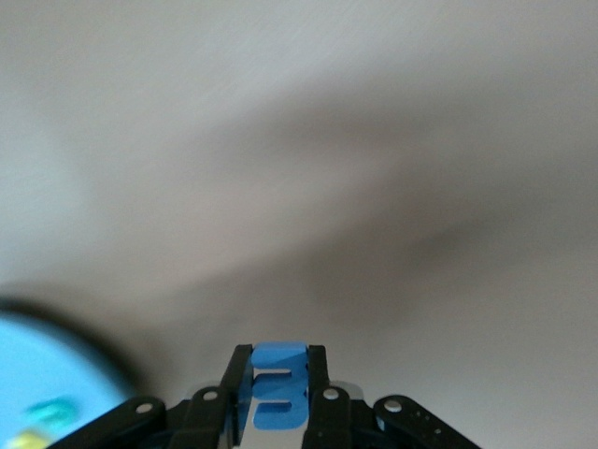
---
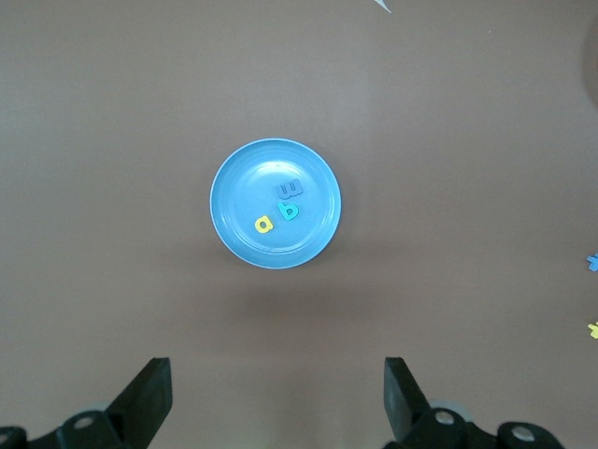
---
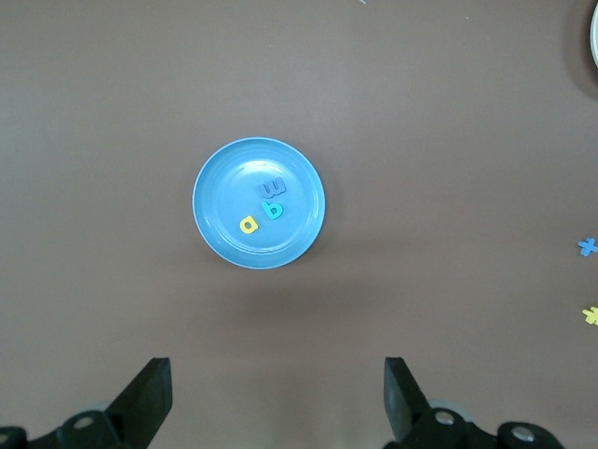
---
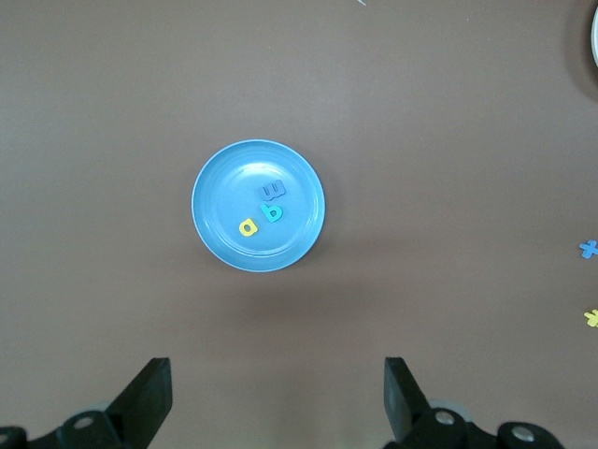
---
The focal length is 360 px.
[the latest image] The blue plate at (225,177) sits 54.4 cm from the camera.
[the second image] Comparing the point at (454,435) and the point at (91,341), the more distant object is the point at (91,341).
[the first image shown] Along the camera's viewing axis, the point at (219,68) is 17.8 cm out.
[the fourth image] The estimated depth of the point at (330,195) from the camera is 55.8 cm.
